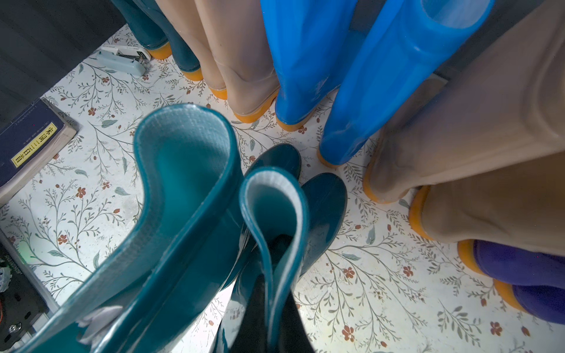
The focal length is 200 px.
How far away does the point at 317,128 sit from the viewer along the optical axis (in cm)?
38.3

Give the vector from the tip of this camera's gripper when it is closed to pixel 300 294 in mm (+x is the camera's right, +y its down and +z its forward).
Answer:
(41, 124, 208)

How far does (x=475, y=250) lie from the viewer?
285mm

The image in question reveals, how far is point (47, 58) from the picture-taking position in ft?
1.458

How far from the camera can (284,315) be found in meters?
0.068

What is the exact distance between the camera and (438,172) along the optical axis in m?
0.177

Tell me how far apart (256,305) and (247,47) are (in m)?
0.251

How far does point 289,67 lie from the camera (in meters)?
0.225

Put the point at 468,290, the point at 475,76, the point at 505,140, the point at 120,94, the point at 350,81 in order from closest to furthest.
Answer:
the point at 505,140, the point at 475,76, the point at 350,81, the point at 468,290, the point at 120,94

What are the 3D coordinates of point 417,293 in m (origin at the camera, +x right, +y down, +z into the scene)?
(0.218, 0.169, 0.299)

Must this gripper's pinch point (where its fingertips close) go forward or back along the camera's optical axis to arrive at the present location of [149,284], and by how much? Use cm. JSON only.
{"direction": "back", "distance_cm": 2.5}

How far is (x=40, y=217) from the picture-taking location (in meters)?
0.352

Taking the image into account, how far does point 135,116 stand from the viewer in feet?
1.326

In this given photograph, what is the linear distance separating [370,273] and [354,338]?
0.286ft

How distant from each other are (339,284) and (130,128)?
467mm

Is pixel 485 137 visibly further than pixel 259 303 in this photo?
Yes

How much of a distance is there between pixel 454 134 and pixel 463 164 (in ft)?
0.073

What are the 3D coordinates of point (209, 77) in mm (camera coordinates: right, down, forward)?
(-113, -159, 352)

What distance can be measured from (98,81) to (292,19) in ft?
1.570

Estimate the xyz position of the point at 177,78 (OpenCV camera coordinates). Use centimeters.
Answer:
(-20.6, -19.1, 42.8)

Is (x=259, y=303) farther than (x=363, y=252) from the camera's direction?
No

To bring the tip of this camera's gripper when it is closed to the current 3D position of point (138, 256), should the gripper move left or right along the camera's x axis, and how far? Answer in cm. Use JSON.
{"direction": "left", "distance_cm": 5.8}

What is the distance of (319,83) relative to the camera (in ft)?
0.923

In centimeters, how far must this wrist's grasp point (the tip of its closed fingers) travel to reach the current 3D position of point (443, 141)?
17.4

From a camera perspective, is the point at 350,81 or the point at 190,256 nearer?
the point at 190,256

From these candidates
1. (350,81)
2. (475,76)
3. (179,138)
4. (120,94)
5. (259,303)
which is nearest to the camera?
(259,303)

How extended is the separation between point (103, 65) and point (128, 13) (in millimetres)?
159
